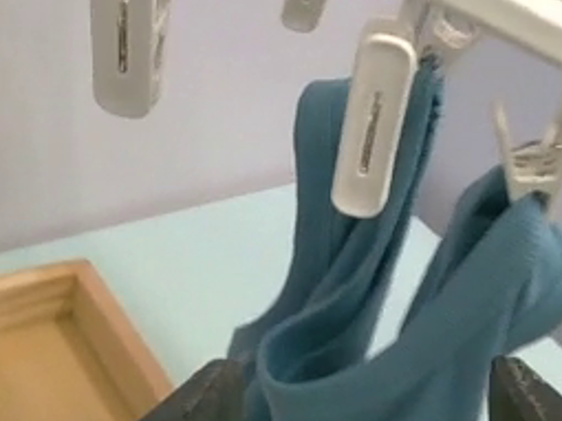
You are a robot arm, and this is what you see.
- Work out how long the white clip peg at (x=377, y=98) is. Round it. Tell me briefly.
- Estimated 0.06m.
